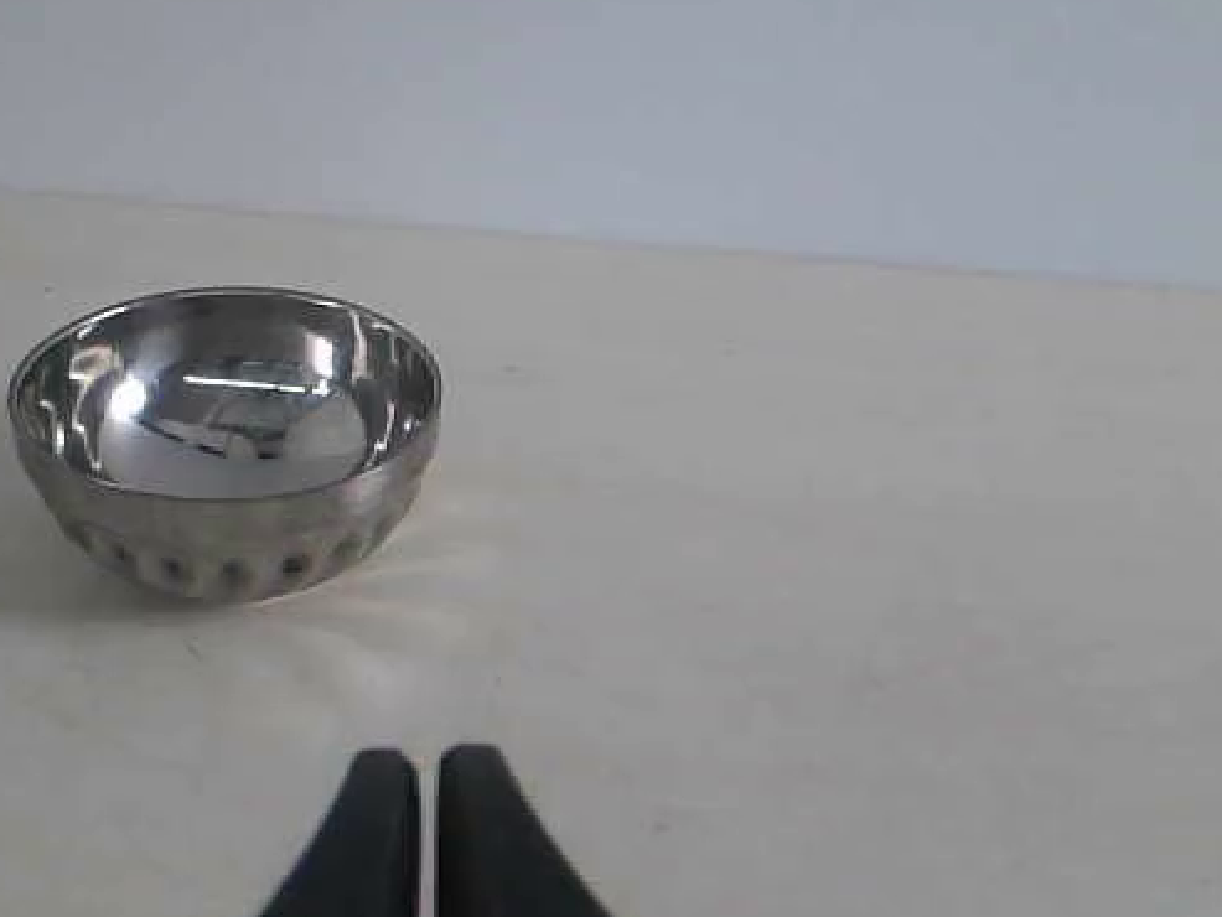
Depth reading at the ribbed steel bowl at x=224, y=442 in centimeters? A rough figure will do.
43 centimetres

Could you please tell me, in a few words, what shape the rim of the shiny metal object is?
Round, like a circle.

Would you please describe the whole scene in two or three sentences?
A shiny metal bowl with dimples around its lower outside sits on the left of a pale, mostly empty surface. Behind the surface is a plain bluish-grey backdrop. Two dark gripper fingers reach in from the bottom edge, close together.

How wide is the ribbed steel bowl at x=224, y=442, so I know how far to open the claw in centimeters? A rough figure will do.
13 centimetres

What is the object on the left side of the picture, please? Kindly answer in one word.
Bowl

